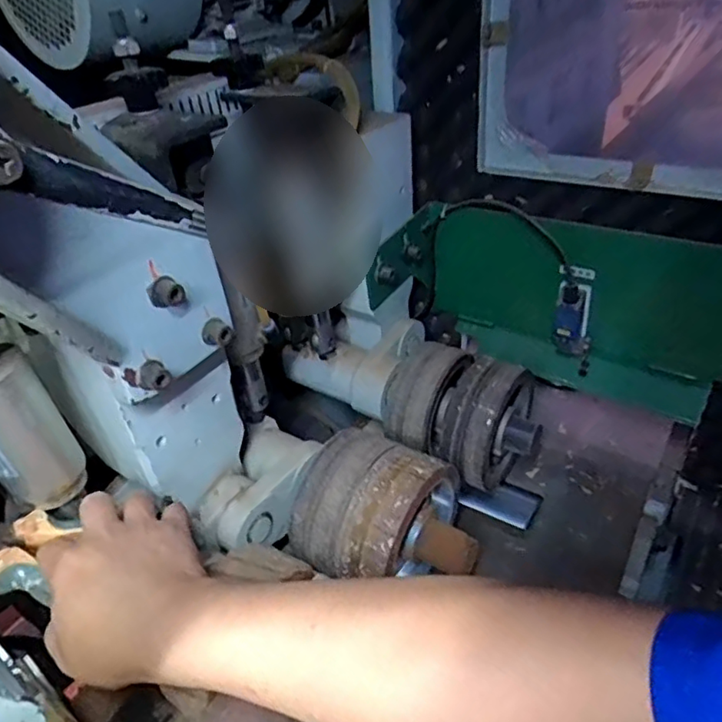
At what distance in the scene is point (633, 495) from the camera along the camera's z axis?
0.659m

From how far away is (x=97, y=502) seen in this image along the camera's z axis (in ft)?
1.303

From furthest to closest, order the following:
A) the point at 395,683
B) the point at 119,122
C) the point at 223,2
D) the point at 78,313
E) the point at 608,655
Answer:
the point at 223,2, the point at 119,122, the point at 78,313, the point at 395,683, the point at 608,655

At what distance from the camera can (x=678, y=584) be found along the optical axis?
2.063ft

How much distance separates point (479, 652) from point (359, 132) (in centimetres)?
46.3

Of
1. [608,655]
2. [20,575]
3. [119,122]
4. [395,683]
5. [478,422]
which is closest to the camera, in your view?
[608,655]

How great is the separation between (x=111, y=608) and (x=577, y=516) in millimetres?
500

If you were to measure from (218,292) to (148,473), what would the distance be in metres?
0.156

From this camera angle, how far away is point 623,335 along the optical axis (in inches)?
25.65

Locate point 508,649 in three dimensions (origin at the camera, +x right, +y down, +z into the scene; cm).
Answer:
(6.2, 12.1, 23.8)

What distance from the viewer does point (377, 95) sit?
661 mm

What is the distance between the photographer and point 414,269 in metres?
0.711

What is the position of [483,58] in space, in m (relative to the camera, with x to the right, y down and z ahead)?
(0.128, -0.316, 0.595)

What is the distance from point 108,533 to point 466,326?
21.55 inches

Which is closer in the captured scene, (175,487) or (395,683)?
(395,683)

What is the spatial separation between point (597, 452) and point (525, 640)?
0.521 m

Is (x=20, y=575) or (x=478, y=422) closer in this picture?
(x=20, y=575)

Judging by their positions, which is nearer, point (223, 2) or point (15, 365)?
point (15, 365)

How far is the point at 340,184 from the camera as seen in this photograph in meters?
0.580

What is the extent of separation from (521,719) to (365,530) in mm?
242

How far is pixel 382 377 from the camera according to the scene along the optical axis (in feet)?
2.149

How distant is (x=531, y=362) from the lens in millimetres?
755

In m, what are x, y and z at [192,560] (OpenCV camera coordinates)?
(-0.109, 0.129, 0.370)
